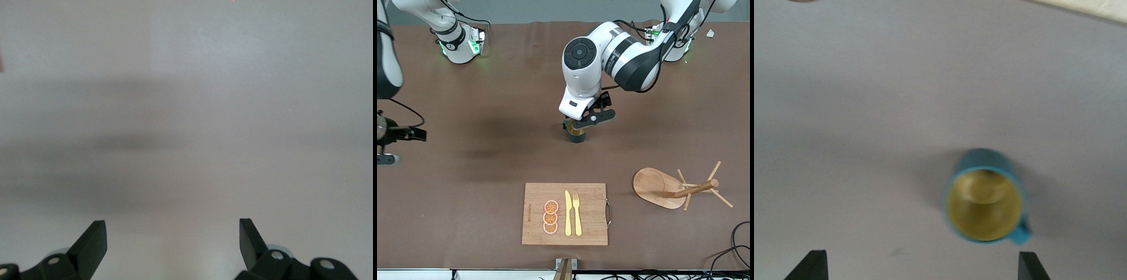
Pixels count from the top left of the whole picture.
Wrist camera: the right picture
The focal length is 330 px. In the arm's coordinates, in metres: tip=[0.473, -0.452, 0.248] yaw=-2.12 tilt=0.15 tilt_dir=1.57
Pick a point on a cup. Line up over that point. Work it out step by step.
Cup: at (985, 205)
Spot straight below the gripper: (960, 165)
Gap right in the picture ≈ 0.032 m
Gap up in the picture ≈ -0.052 m
Picture right, in the arm's axes = (cos(yaw), sin(yaw)) = (cos(-2.12), sin(-2.12)) = (-0.522, -0.853)
Picture up, in the arm's axes = (-sin(yaw), cos(yaw)) = (0.853, -0.522)
Move = gap right · picture right + gap up · picture up = 0.032 · (-0.522, -0.853) + (-0.052) · (0.853, -0.522) = (-0.061, 0.000) m
Target = tip + move = (0.473, -0.452) + (-0.061, 0.000) = (0.412, -0.452) m
Distance to move = √((-0.061)² + 0.000²) = 0.061 m
Already lined up (within 0.02 m)? 0.061 ≥ 0.02, so no
